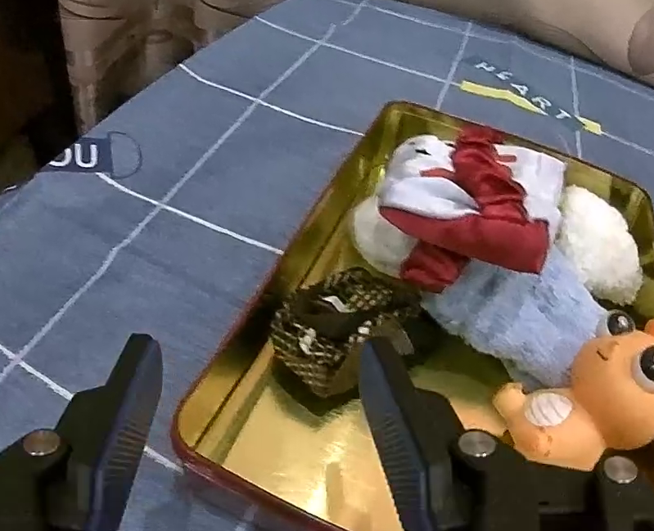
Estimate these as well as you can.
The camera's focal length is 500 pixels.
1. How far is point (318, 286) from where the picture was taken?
229 millimeters
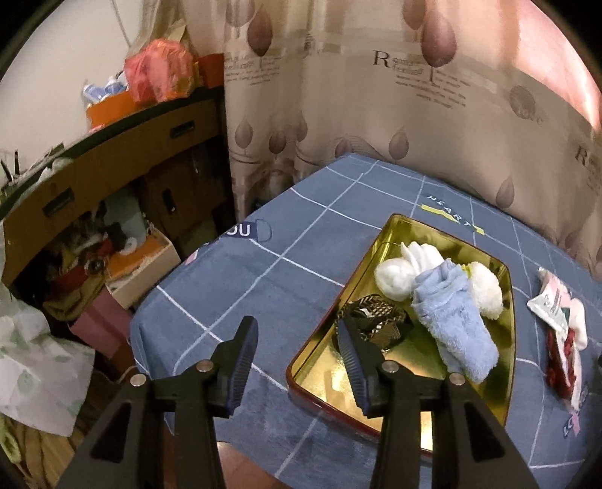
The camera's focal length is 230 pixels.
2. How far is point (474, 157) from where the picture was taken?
355 millimeters
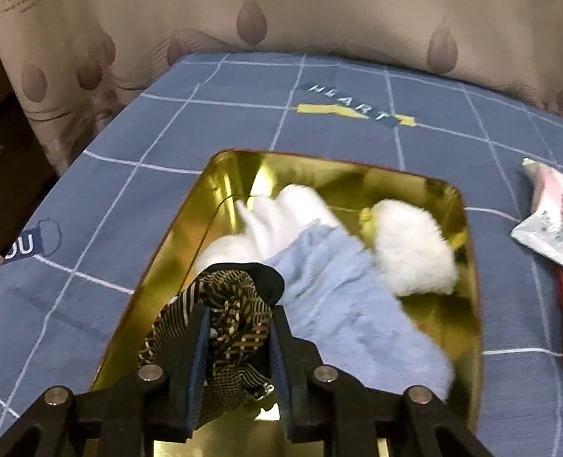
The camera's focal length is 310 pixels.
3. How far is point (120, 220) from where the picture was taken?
237 millimeters
